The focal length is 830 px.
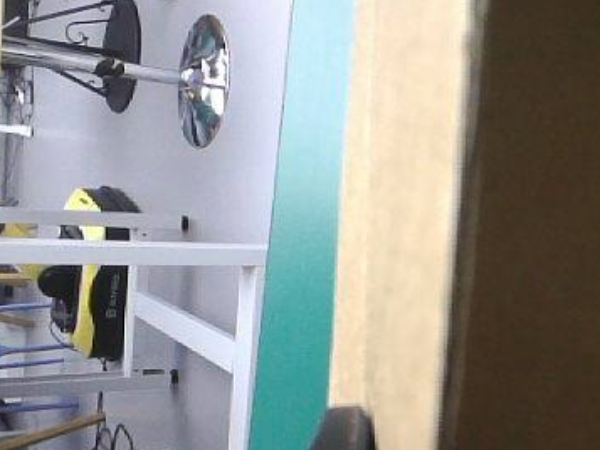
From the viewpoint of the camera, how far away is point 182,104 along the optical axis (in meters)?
3.54

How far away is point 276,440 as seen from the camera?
0.60 meters

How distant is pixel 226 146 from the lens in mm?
3120

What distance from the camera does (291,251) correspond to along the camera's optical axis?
0.59 meters

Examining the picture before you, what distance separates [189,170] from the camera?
11.330 ft

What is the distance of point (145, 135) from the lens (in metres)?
3.95

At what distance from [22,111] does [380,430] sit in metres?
5.93

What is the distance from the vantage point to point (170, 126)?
11.993ft

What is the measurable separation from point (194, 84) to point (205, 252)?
1.19 metres

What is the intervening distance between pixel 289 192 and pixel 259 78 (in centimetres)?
234.8

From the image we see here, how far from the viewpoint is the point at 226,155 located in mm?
3116

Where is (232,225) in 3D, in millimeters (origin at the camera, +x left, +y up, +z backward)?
(242, -4, -3047)

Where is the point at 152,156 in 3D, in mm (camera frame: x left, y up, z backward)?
(665, 308, -3863)

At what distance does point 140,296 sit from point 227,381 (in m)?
0.87

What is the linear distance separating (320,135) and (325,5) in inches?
3.49

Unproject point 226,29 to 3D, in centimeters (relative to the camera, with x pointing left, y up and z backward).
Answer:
(27.1, 73.0, -316.6)

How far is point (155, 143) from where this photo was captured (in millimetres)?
3825
